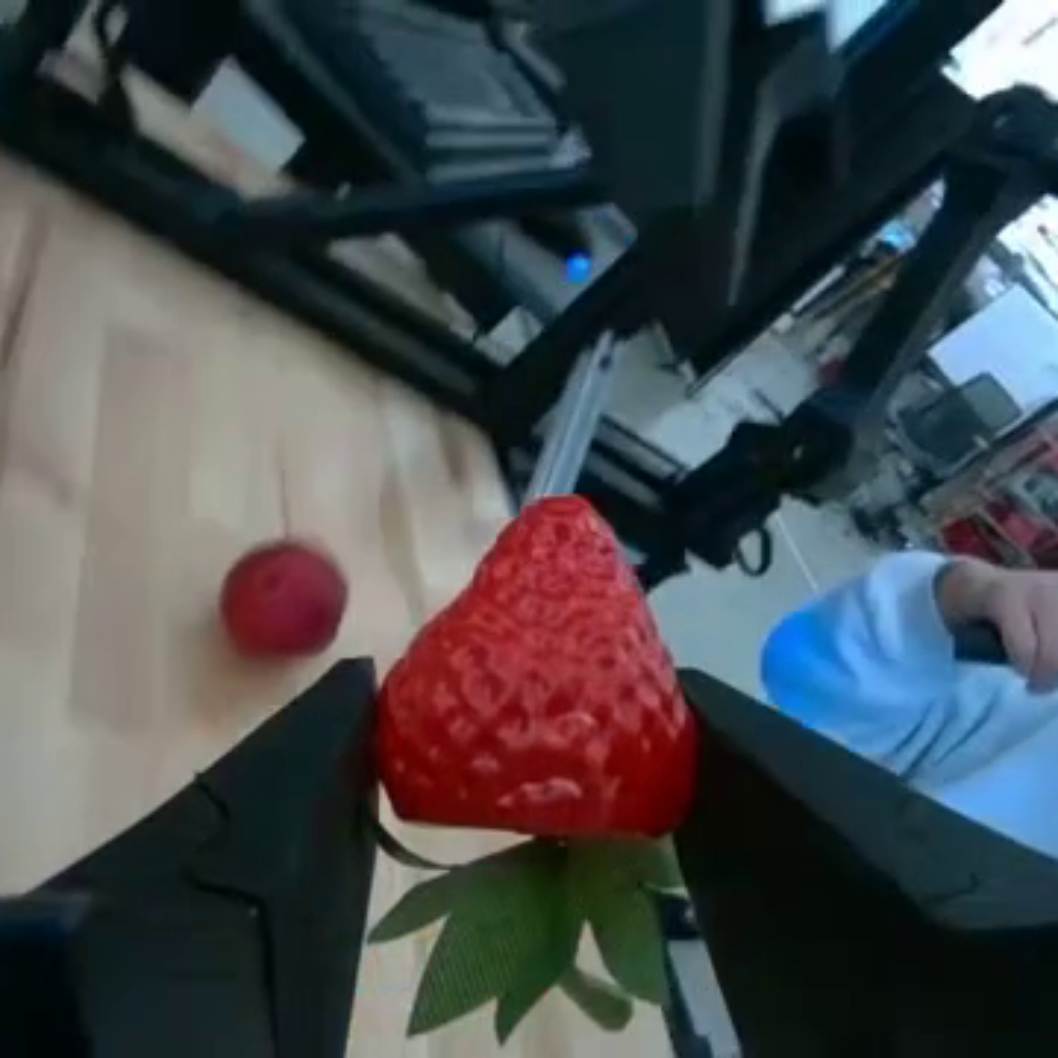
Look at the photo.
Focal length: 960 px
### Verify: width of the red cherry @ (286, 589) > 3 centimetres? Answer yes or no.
Yes.

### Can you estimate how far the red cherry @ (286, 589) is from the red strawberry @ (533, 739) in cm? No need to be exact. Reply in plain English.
Just about 27 centimetres.

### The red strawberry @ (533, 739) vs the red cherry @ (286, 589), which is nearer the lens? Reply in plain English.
The red strawberry is closer to the camera.

